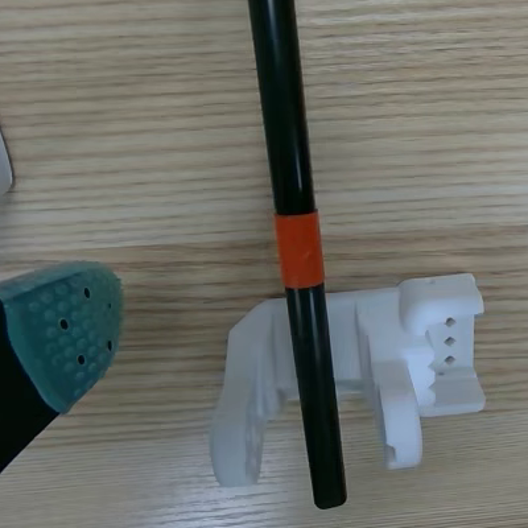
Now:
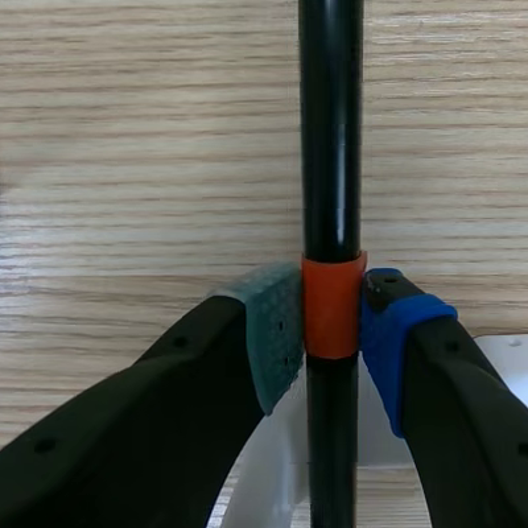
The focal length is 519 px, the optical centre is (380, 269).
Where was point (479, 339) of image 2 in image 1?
[406, 282]
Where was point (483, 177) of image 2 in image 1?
[396, 155]
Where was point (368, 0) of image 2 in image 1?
[300, 27]
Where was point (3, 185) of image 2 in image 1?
[19, 177]
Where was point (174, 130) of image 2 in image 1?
[158, 128]
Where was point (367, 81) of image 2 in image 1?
[305, 85]
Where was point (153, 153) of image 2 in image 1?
[141, 147]
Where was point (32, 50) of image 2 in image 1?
[44, 70]
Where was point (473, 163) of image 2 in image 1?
[387, 144]
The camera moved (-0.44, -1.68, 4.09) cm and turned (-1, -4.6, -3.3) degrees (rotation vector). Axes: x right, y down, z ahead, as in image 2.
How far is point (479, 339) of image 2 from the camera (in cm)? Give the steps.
In image 1: (406, 282)
Lens distortion: small
Corrected for the turn = (406, 282) rotated by (1, 4.6, 3.3) degrees = (447, 276)
Disparity in y = 276 − 339 = -63 px
Pixels from centre = 276 − 269 = 7 px
Depth = (focal length × move down − pixels from centre × move ahead) / disparity = (519 × (-1.68) − 7 × 4.09) / (-63) = (-871.92 − 28.63) / (-63) = -900.55 / (-63) = 14.3 cm
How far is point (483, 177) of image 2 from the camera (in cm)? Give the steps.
In image 1: (396, 155)
Lens distortion: small
Corrected for the turn = (396, 155) rotated by (1, 4.6, 3.3) degrees = (445, 147)
Disparity in x = 445 − 483 = -38 px
Pixels from centre = 445 − 380 = 65 px
Depth = (focal length × move right − pixels from centre × move ahead) / disparity = (519 × (-0.44) − 65 × 4.09) / (-38) = (-228.36 − 265.85) / (-38) = -494.21 / (-38) = 13.0 cm
